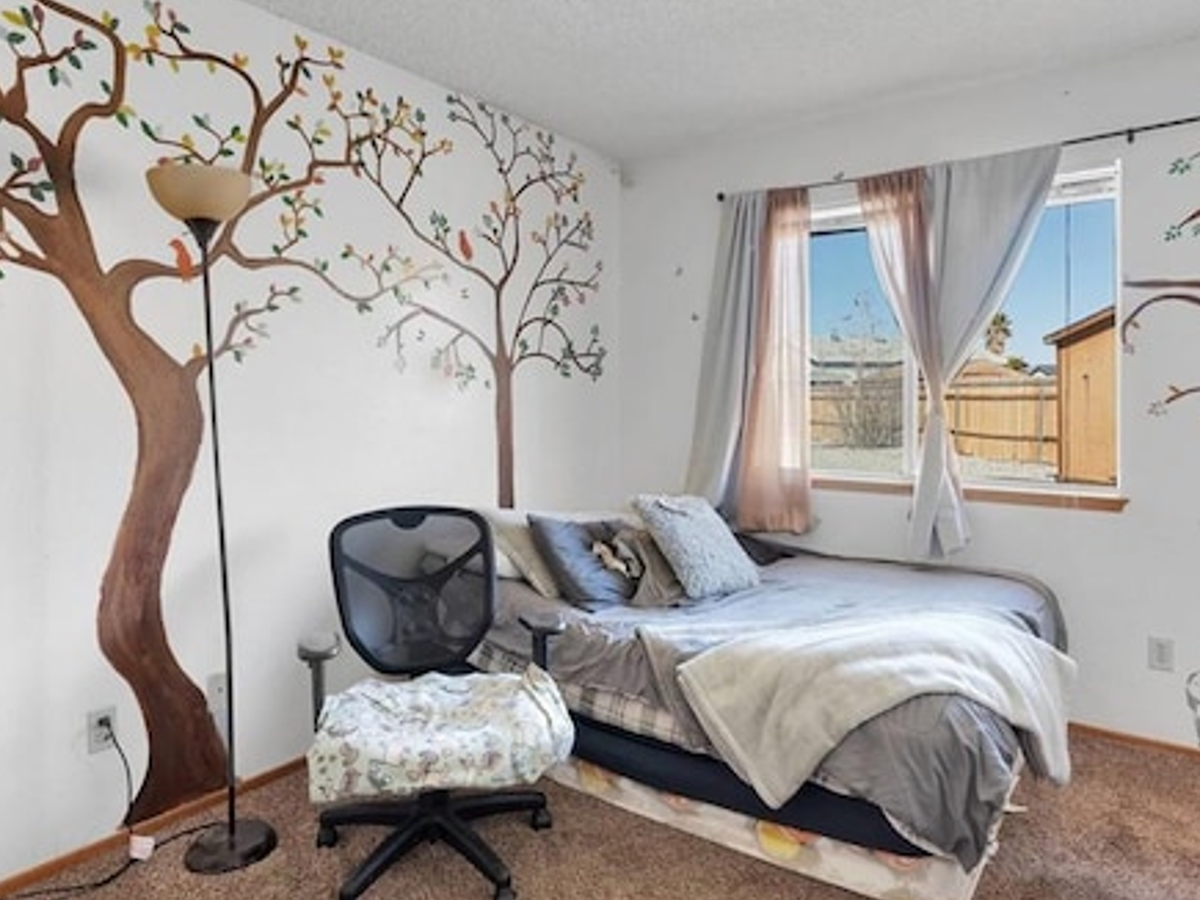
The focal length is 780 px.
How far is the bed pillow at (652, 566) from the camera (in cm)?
296.1
